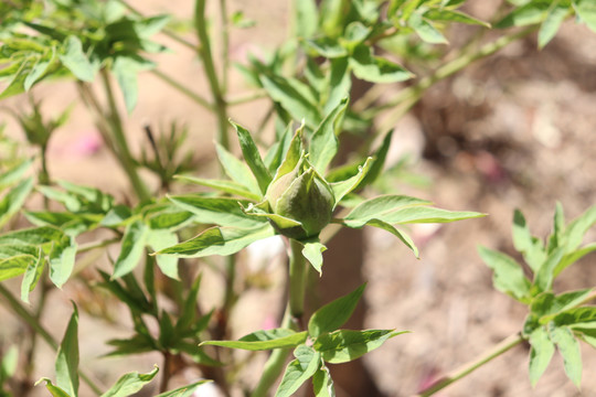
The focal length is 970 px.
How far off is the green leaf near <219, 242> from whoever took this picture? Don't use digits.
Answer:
Thirty-eight centimetres
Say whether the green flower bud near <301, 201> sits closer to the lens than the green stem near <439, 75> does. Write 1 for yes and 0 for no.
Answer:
1
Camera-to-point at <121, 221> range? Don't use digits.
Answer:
Forty-six centimetres
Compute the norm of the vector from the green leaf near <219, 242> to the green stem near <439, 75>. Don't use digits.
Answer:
Twenty-four centimetres
